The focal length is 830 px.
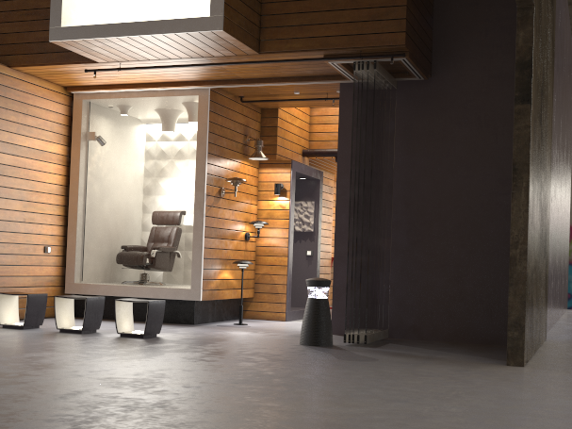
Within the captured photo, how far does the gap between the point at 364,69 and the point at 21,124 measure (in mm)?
4384

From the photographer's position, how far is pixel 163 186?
12640 millimetres

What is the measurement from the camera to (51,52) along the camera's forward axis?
32.7 feet

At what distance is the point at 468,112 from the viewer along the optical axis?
958cm

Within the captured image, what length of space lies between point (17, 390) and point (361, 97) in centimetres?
501

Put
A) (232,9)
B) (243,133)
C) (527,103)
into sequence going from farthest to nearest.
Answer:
1. (243,133)
2. (232,9)
3. (527,103)

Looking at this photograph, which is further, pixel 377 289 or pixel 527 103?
pixel 377 289

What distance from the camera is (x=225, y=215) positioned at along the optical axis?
11127mm

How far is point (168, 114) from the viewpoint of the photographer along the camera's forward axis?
11.7 meters

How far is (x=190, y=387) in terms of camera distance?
5466 millimetres

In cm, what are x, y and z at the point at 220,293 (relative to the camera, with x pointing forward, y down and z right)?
(1099, 104, -87)

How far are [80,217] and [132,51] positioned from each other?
9.75ft

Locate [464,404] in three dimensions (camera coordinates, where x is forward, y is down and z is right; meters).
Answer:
(5.11, 1.18, 1.10)

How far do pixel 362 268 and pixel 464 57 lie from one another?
2841 millimetres

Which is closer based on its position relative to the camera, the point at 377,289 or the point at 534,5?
the point at 534,5

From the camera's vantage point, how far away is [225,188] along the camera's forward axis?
1111 centimetres

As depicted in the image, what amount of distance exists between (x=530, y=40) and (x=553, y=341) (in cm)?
419

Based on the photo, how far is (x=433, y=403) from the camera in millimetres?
5143

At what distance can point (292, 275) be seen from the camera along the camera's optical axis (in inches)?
522

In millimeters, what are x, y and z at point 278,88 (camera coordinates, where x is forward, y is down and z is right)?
(10715, -1610, -94)

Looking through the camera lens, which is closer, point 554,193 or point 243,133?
point 243,133

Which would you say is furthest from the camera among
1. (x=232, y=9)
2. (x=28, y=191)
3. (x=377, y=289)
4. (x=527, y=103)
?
(x=28, y=191)

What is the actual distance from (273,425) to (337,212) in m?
5.94
